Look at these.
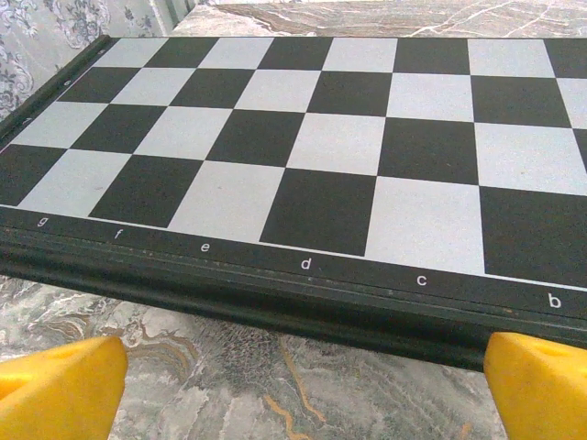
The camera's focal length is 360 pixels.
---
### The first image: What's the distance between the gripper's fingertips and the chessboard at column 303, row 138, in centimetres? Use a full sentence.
The distance from the fingertips to the chessboard at column 303, row 138 is 10.6 cm.

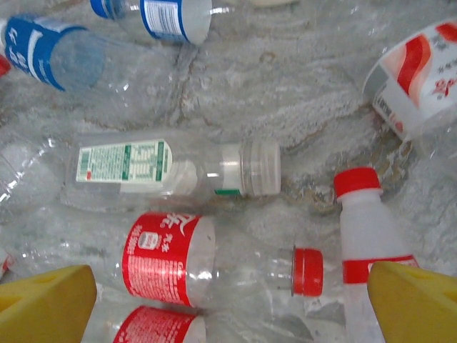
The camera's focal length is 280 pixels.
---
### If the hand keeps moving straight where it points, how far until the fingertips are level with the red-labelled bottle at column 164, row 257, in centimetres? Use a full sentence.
The along-axis distance from the fingertips to the red-labelled bottle at column 164, row 257 works out to 6.6 cm.

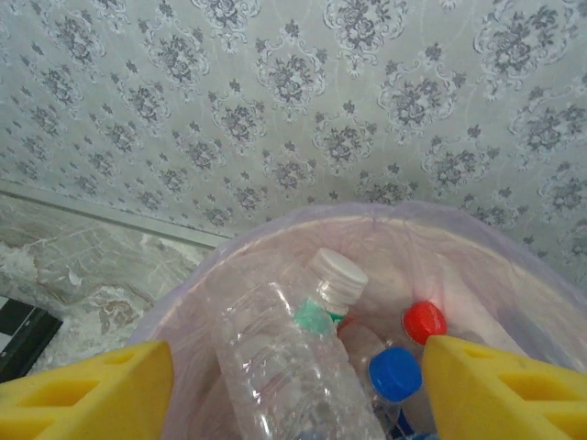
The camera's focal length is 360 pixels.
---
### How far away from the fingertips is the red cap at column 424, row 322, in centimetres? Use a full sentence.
The red cap at column 424, row 322 sits 21.0 cm from the gripper's fingertips.

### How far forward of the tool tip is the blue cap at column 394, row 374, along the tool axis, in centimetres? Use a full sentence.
In the gripper's forward direction, the gap from the tips to the blue cap at column 394, row 374 measures 9.7 cm.

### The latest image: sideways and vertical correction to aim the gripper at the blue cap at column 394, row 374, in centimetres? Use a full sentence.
Lining the jaws up with the blue cap at column 394, row 374 requires a translation of 6.4 cm to the right and 11.8 cm down.

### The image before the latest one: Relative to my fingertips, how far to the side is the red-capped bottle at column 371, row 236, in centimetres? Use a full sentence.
Measured sideways from the fingers, the position of the red-capped bottle at column 371, row 236 is 8.9 cm to the right.

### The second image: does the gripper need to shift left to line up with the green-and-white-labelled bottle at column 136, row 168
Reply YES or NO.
YES

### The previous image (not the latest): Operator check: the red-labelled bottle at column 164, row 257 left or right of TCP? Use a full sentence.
The lateral correction needed for the red-labelled bottle at column 164, row 257 is to the left.

